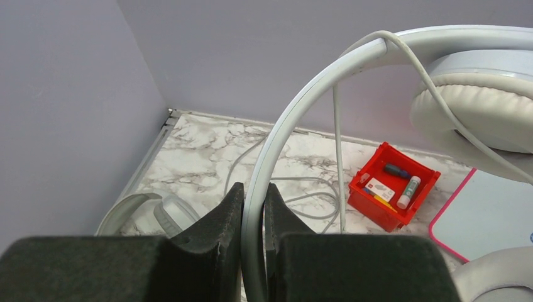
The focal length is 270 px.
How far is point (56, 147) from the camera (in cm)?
47.3
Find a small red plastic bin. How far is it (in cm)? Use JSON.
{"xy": [389, 219], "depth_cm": 50.3}
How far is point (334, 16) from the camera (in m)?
0.466
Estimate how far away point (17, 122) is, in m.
0.407
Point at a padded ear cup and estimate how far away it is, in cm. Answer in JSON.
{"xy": [487, 99], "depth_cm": 10.7}
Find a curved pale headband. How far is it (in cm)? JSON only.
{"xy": [434, 42], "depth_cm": 12.2}
